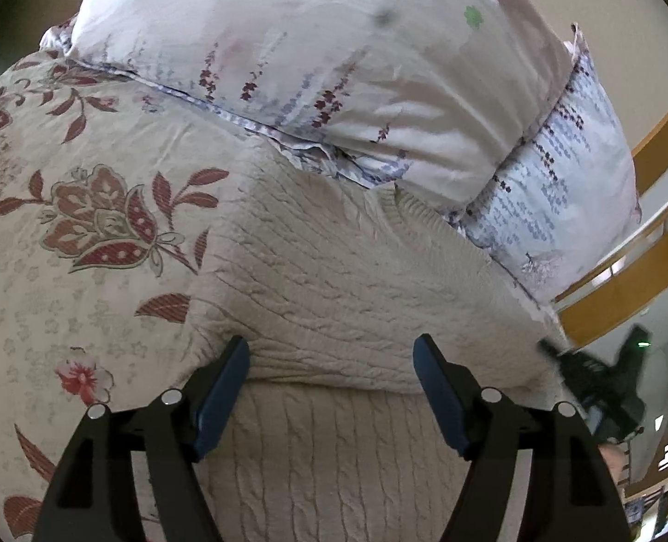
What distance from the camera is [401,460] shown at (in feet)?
0.448

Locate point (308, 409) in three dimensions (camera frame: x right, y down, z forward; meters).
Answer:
(-0.012, 0.067, 0.126)

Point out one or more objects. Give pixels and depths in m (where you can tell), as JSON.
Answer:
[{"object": "floral bedspread", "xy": [57, 198]}, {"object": "pillows", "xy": [333, 84], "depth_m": 0.187}, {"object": "cream cable-knit sweater", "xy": [333, 291]}]

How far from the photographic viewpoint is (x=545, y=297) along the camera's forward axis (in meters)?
0.482

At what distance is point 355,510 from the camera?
0.343 feet

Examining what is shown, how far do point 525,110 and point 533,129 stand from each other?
0.062 meters

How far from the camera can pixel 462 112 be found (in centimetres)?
22.3

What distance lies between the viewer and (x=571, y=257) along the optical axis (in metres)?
0.393

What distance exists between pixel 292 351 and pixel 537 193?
404 mm

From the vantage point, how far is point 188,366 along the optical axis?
0.098 meters

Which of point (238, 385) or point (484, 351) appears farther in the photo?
point (484, 351)

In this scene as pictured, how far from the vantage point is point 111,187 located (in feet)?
0.414

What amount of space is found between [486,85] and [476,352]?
0.257m

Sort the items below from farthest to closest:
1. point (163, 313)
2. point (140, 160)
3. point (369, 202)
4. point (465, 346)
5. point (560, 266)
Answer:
point (560, 266), point (369, 202), point (465, 346), point (140, 160), point (163, 313)

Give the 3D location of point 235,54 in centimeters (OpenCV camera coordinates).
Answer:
(-7.4, -16.4, 15.8)

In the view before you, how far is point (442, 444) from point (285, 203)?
200 millimetres

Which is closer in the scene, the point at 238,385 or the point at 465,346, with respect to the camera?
the point at 238,385

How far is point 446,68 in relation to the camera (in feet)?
0.597
